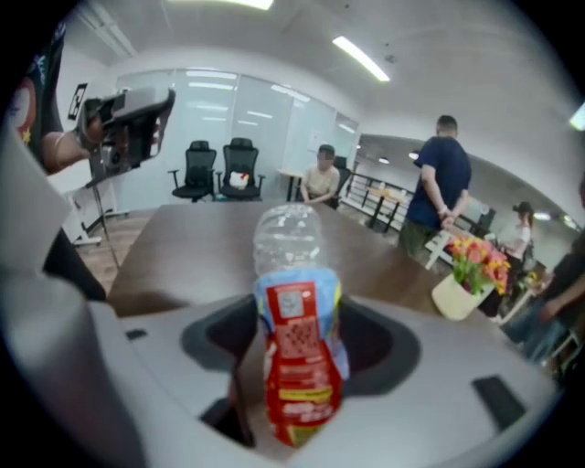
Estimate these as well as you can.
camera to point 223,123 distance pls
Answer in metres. 1.767 metres
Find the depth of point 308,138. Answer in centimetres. 260.5 centimetres
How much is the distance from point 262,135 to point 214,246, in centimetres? 260.8 centimetres
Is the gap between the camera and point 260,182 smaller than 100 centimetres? no
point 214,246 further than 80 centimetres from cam no
